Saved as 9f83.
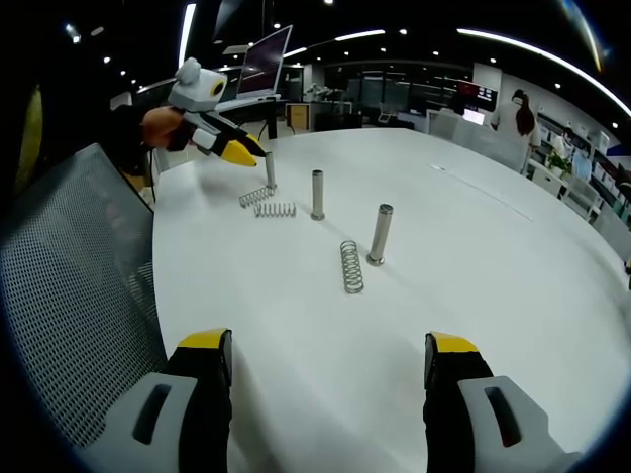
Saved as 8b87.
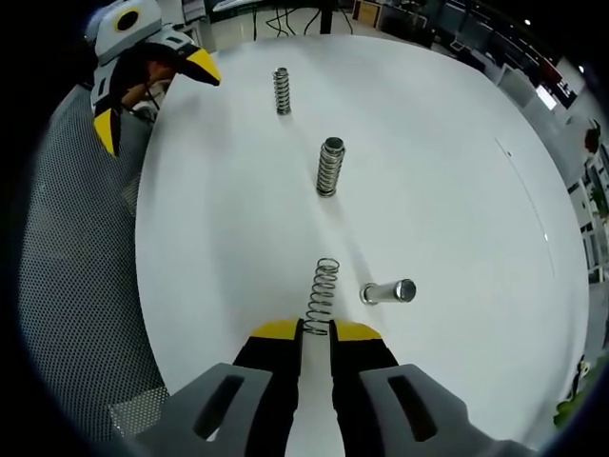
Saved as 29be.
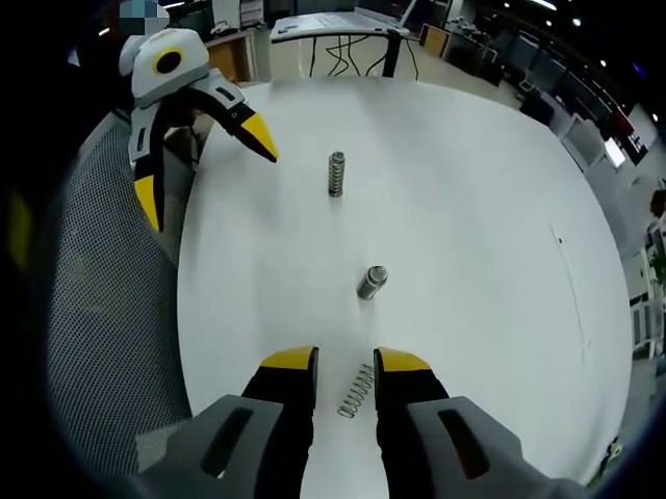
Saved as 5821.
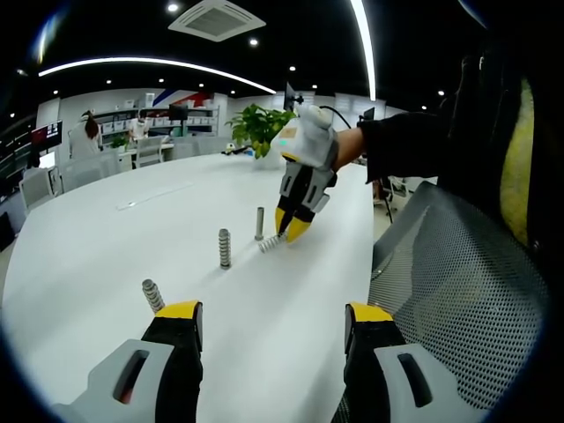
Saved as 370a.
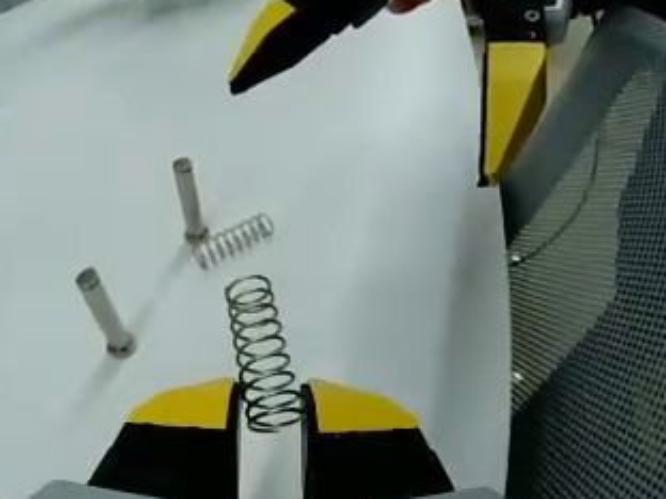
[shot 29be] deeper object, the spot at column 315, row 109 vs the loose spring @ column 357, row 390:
the spot at column 315, row 109
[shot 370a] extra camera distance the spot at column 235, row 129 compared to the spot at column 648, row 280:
21 cm
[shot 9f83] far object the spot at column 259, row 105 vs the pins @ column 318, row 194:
the spot at column 259, row 105
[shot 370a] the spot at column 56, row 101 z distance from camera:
44 cm
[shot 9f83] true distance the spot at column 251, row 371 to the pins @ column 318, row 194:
19 cm
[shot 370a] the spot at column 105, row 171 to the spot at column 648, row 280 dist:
39 cm
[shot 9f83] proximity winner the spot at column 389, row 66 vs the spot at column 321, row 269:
the spot at column 321, row 269
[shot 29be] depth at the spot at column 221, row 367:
16 cm
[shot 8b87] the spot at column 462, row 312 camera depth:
14 cm
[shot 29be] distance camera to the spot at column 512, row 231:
25 cm
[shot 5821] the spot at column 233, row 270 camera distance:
25 cm
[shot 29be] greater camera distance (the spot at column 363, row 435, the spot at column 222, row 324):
the spot at column 222, row 324
